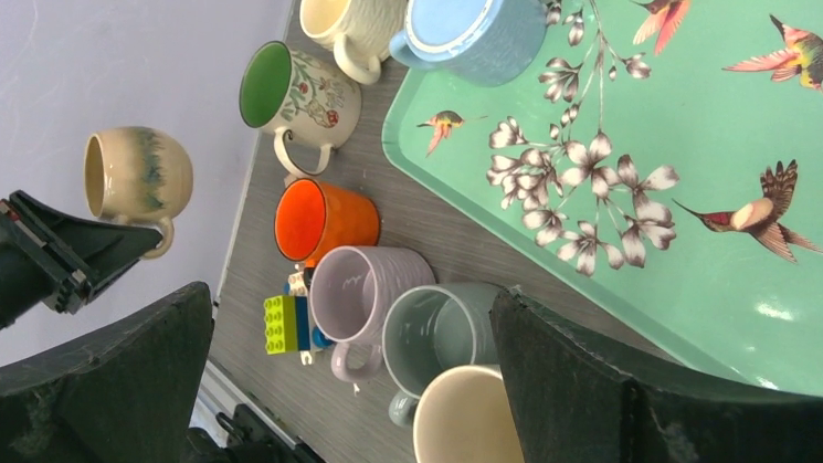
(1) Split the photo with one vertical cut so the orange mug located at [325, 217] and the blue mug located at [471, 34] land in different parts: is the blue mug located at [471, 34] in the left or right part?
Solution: Right.
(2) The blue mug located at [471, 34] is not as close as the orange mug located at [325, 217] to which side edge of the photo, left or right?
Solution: Left.
